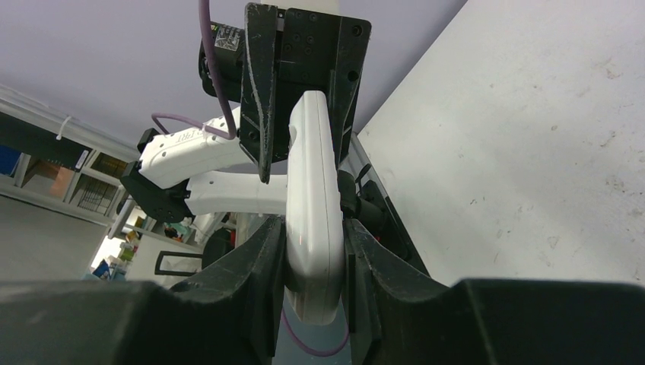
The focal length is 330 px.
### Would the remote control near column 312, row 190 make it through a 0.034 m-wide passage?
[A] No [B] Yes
B

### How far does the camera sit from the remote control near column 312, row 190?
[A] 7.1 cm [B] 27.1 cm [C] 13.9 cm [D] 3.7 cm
C

